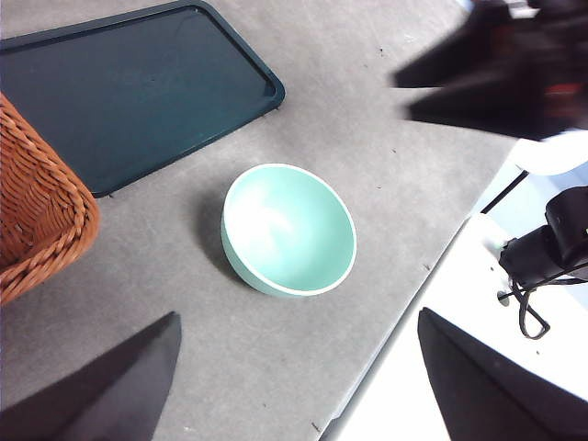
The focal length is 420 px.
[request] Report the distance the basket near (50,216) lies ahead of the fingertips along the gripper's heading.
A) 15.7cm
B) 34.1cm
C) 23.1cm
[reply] A)
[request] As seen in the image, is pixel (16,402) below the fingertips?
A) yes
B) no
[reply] A)
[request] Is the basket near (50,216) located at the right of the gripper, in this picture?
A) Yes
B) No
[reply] B)
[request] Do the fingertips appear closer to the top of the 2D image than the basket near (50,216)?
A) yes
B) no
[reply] B)
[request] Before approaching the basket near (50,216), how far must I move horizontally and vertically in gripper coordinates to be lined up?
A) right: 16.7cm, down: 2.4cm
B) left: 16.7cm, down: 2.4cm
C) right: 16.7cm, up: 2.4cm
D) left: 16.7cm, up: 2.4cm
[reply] B)
